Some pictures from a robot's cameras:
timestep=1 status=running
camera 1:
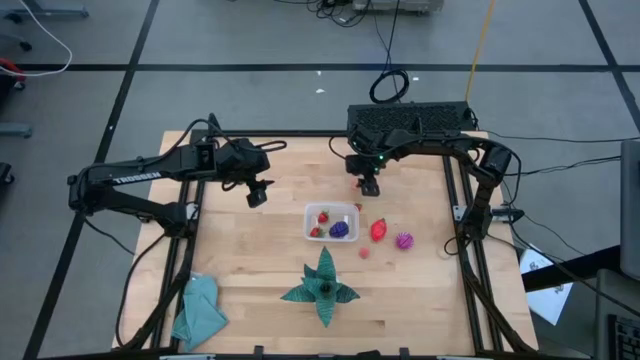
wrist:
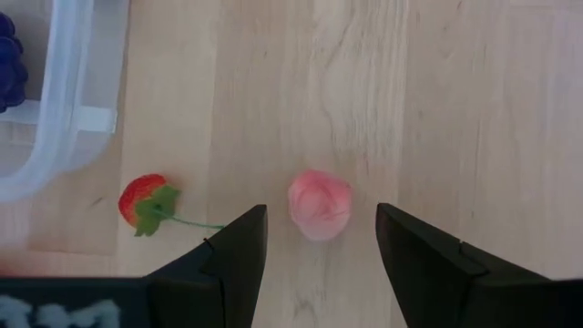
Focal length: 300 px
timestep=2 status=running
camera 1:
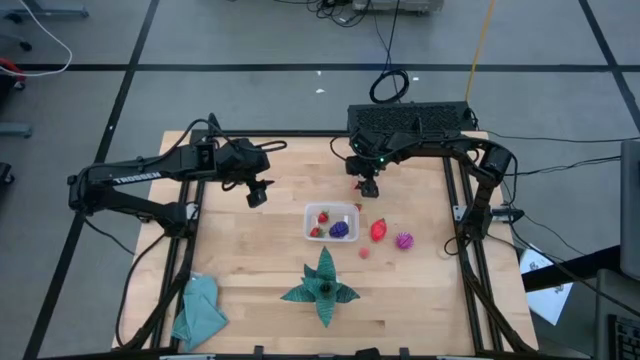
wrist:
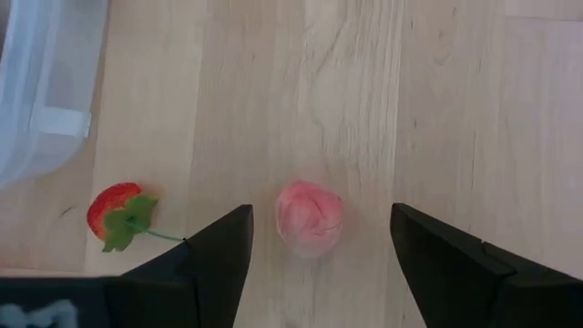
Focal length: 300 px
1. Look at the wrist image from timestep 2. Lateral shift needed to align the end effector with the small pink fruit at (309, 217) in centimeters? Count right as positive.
-0.4
